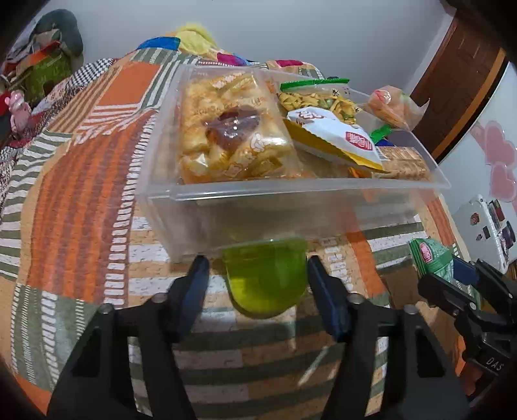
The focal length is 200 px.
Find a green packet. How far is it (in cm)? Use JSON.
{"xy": [426, 258], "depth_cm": 9.7}
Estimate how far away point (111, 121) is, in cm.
26.5
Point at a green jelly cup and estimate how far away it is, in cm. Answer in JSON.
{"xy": [266, 274], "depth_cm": 10.1}
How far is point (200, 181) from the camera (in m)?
0.074
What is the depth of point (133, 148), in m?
0.169
